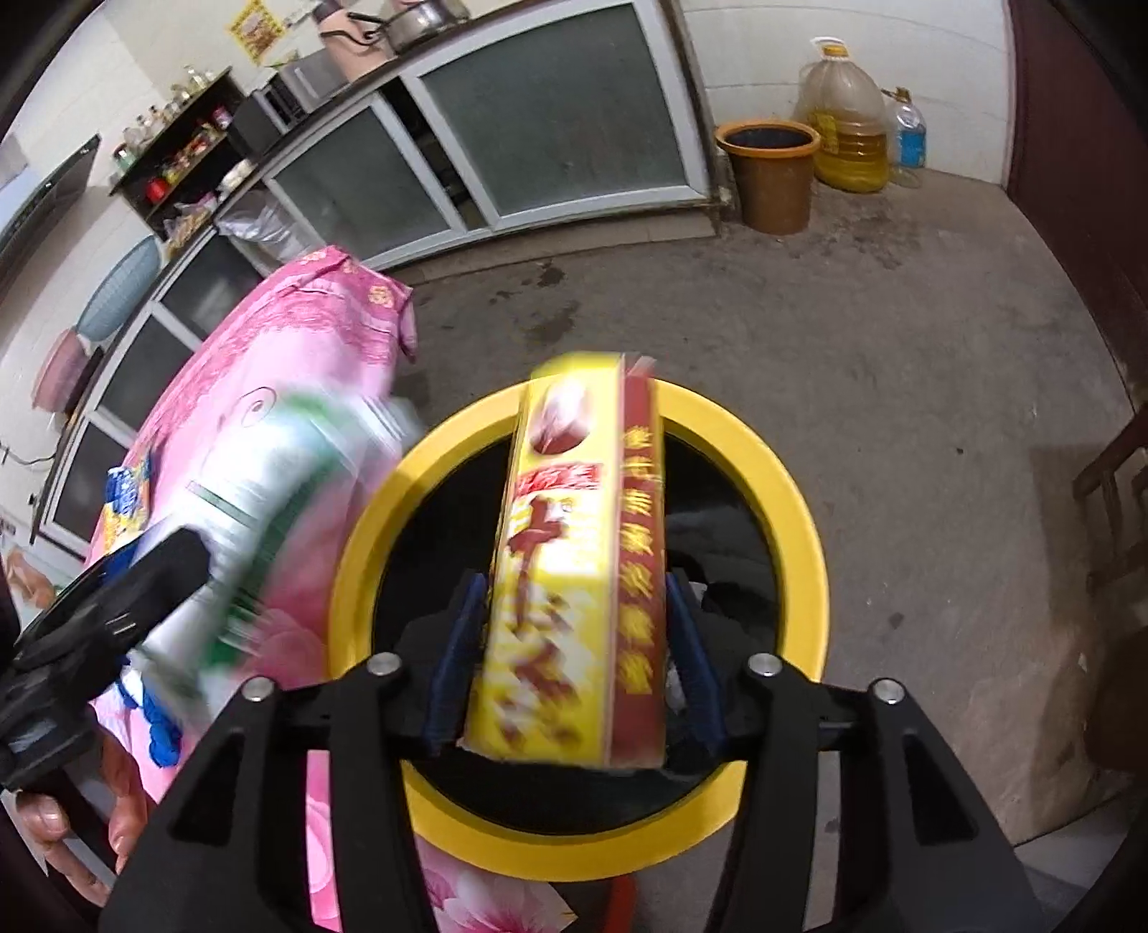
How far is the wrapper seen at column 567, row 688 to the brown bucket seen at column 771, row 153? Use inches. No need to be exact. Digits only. 43
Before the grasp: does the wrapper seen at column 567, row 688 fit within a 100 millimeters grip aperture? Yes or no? Yes
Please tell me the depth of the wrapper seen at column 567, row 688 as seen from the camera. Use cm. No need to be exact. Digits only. 9
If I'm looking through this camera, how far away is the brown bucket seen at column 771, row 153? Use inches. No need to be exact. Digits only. 29
